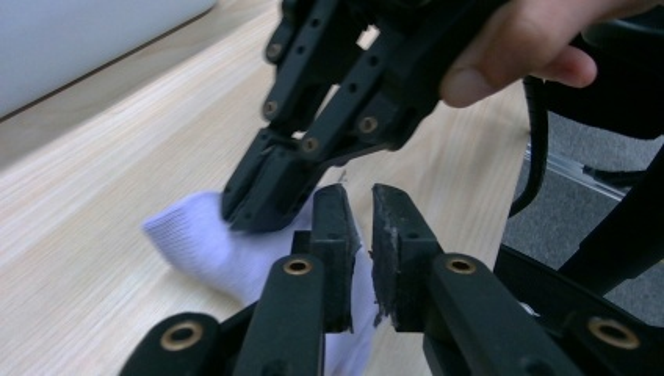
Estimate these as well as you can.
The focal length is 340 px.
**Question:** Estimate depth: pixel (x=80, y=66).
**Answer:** 0.196m

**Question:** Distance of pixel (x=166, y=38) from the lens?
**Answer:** 0.245m

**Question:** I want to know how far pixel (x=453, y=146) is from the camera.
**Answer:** 0.229m

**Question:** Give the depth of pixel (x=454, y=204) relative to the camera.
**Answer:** 0.200m

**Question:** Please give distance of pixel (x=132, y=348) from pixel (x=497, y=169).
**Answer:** 0.221m

